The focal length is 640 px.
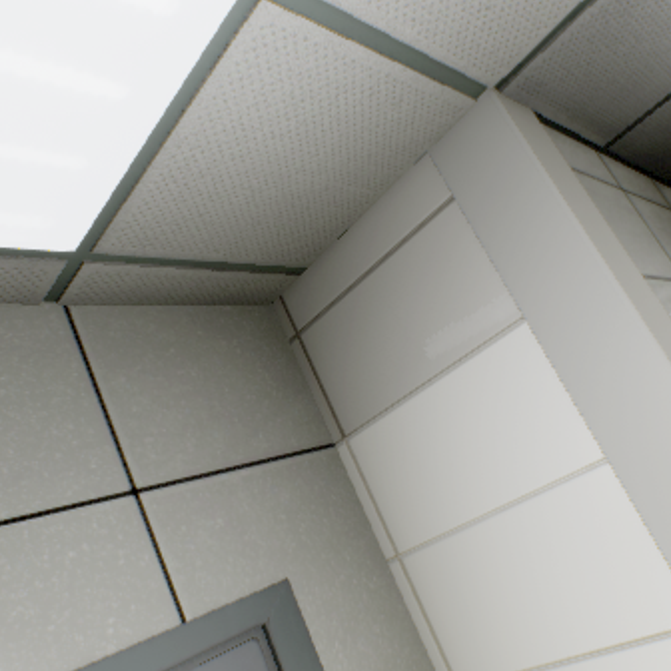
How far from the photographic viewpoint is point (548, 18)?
1.90 meters

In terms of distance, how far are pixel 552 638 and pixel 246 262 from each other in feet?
5.48

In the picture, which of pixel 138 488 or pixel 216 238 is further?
pixel 216 238

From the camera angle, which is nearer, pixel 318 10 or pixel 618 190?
pixel 318 10

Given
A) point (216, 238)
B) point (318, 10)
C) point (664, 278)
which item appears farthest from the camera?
point (664, 278)

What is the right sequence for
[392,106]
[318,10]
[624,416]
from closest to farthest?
[318,10] → [624,416] → [392,106]

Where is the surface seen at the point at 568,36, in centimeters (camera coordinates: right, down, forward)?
(73, -94, 202)

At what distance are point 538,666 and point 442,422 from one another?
0.85m

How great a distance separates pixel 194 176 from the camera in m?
1.87

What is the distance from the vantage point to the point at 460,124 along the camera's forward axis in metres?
2.17

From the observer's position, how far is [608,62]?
2246 mm

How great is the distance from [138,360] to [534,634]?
162 cm

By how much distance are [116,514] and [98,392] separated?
406 millimetres

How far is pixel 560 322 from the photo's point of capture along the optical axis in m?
1.96

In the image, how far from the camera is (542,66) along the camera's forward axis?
210 cm

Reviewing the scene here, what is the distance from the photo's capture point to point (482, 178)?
2.12 meters

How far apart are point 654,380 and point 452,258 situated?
78cm

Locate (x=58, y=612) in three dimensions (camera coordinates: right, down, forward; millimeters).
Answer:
(-715, 717, 1653)

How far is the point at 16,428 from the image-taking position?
184 cm

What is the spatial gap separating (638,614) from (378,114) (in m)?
1.68

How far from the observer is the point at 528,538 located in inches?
81.7

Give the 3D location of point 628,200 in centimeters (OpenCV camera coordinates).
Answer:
(127, -58, 276)
